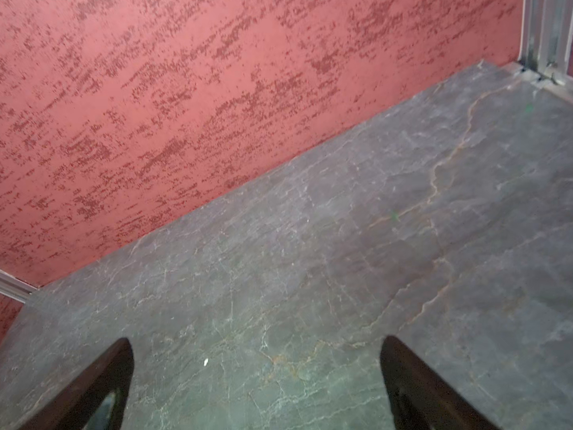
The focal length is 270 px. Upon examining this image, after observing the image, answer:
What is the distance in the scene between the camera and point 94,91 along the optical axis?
1.159 ft

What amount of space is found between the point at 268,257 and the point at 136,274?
0.295 m

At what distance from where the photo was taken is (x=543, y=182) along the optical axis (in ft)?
0.890

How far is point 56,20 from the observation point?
0.291 meters

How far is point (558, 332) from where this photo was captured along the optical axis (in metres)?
0.211

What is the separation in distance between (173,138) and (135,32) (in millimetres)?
146

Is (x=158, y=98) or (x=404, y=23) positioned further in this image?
(x=158, y=98)

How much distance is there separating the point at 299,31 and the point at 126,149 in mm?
325

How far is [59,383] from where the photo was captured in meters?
0.410

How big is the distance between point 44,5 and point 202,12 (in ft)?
0.630

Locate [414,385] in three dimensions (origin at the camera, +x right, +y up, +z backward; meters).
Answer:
(0.035, -0.044, -0.082)

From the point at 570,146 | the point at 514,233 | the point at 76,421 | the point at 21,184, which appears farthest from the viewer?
the point at 21,184

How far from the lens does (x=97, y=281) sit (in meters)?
0.537

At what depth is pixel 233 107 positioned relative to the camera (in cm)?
39.4

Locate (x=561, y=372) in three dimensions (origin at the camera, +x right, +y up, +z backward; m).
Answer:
(0.176, -0.094, -0.200)

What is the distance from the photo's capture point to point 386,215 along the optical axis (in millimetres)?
323

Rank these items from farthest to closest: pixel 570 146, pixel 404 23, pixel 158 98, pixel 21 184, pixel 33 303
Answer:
pixel 33 303 > pixel 21 184 > pixel 158 98 > pixel 404 23 > pixel 570 146

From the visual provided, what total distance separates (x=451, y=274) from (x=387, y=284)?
53 millimetres

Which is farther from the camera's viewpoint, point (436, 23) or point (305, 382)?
point (436, 23)

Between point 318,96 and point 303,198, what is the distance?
0.470 ft

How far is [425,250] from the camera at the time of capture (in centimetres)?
28.1

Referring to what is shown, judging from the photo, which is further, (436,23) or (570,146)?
(436,23)

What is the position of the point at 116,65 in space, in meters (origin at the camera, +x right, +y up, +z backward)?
(-0.235, 0.192, -0.334)
